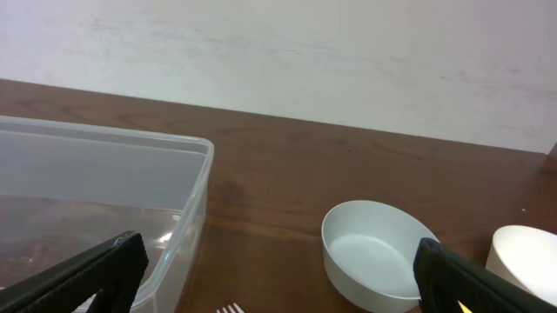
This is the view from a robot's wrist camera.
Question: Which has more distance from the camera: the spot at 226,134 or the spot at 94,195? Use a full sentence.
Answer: Out of the spot at 94,195 and the spot at 226,134, the one further from the camera is the spot at 226,134.

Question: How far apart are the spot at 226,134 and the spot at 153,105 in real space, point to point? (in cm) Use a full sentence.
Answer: A straight line from the spot at 226,134 to the spot at 153,105 would be 19.4cm long.

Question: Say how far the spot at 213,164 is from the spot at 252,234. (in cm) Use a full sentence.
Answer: The vector from the spot at 213,164 to the spot at 252,234 has a length of 15.1cm.

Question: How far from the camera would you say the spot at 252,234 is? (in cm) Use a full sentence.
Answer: From the viewpoint of this photo, the spot at 252,234 is 32.5cm away.

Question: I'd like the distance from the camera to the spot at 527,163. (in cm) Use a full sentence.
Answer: The distance from the camera to the spot at 527,163 is 56.2cm.

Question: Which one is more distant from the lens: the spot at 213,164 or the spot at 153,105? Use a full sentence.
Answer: Ranking the spot at 213,164 and the spot at 153,105 by depth, the farther comes out as the spot at 153,105.

